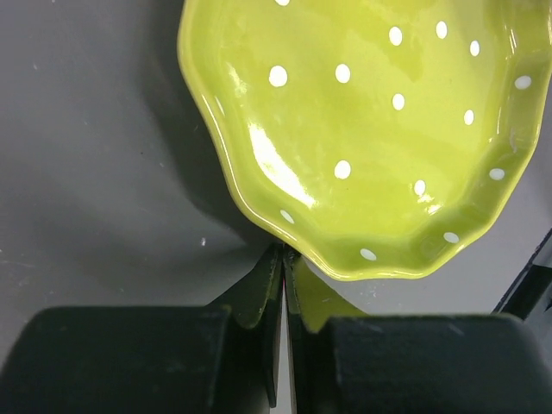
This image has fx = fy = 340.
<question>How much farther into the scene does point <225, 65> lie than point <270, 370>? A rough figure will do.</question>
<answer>approx. 30mm</answer>
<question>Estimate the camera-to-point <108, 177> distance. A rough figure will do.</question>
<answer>approx. 116mm</answer>
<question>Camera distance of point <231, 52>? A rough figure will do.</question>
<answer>approx. 119mm</answer>
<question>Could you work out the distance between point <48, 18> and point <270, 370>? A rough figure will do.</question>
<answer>approx. 122mm</answer>
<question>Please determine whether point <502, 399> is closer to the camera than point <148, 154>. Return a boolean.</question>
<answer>true</answer>
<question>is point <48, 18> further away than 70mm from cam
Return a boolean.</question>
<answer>true</answer>
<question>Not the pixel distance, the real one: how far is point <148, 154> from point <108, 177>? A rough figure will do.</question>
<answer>approx. 16mm</answer>
